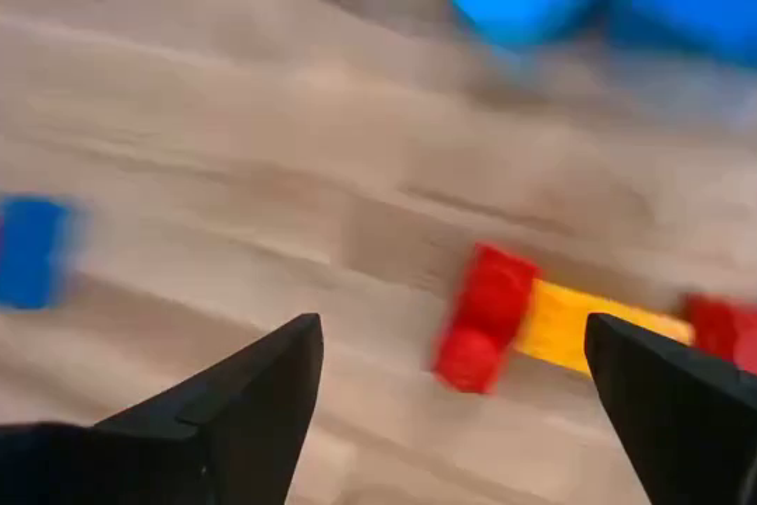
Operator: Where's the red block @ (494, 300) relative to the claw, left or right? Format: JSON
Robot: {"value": "right"}
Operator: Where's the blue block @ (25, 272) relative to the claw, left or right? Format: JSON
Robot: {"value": "left"}
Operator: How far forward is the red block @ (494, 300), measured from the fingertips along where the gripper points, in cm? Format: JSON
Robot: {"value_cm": 7.9}
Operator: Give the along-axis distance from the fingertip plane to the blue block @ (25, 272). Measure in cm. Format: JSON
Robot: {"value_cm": 15.6}
